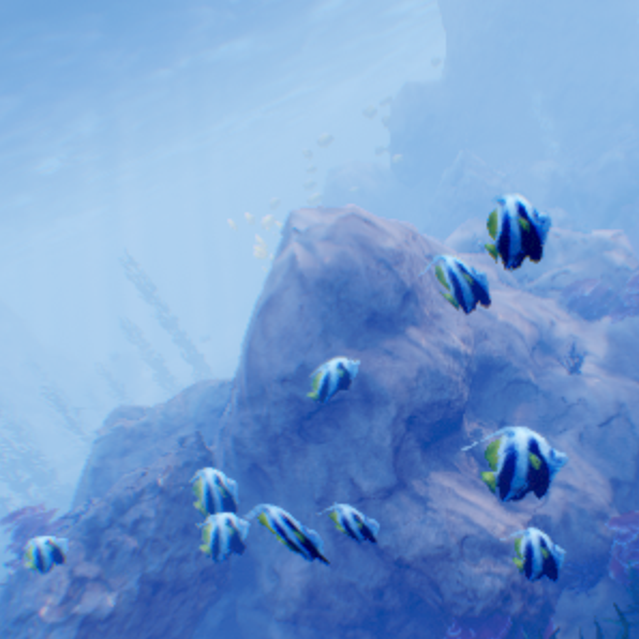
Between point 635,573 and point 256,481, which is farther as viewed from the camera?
point 256,481

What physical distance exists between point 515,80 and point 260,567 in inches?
1033

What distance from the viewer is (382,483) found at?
846 centimetres

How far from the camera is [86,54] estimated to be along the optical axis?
25.5 meters

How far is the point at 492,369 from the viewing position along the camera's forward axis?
414 inches

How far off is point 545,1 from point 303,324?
25452mm

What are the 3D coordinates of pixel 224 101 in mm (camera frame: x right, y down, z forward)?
(-4724, -11529, 42787)

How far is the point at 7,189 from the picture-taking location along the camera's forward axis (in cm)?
3859

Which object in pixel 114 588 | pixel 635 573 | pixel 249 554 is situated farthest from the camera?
pixel 249 554

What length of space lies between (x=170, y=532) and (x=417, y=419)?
11.3 ft

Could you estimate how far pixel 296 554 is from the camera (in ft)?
29.5

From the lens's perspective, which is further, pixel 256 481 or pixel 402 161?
pixel 402 161

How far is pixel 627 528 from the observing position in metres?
7.92

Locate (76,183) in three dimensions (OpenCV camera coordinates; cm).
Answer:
(-1333, -719, 4528)

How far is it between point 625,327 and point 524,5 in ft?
71.4

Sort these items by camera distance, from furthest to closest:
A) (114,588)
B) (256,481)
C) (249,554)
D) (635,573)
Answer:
(249,554)
(256,481)
(114,588)
(635,573)

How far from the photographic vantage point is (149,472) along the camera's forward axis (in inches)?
372

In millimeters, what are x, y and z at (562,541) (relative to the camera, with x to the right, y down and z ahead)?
(3358, 3071, 8767)

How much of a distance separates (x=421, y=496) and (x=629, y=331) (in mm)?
5488

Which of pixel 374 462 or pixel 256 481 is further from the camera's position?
pixel 256 481

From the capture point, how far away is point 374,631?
357 inches

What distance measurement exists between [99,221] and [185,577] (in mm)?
62066

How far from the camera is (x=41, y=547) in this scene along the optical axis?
6.60 meters
